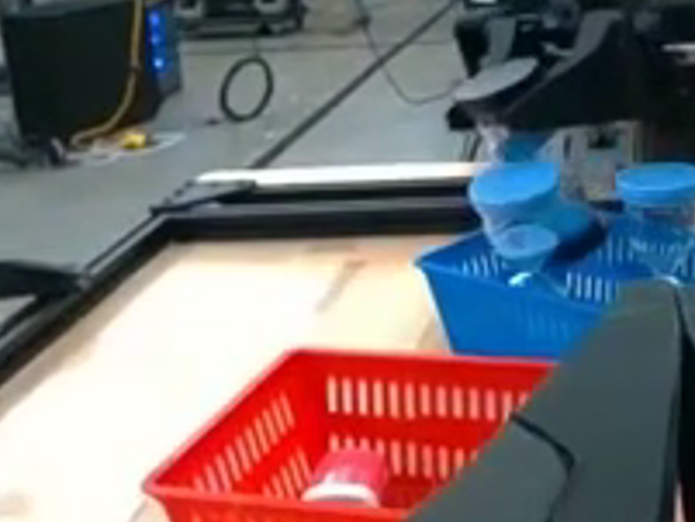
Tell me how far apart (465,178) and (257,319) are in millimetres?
235

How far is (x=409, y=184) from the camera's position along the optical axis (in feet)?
2.810

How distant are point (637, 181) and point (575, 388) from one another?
494 millimetres

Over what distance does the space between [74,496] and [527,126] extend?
0.268 meters

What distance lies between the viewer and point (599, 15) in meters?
0.548

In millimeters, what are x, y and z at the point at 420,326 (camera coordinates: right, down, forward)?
(44, 37, 652)

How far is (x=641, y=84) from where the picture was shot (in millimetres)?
547

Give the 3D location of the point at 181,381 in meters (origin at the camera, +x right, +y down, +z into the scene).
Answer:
(-0.083, 0.062, 0.631)

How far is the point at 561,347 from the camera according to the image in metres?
0.552

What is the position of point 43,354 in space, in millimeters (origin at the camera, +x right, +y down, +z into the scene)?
(-167, 51, 692)

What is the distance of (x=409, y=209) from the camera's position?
80.6cm

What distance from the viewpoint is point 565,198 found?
1.924 feet

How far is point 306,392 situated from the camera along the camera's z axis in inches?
19.86

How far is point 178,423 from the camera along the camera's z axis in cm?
58.6

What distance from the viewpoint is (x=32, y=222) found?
11.088ft
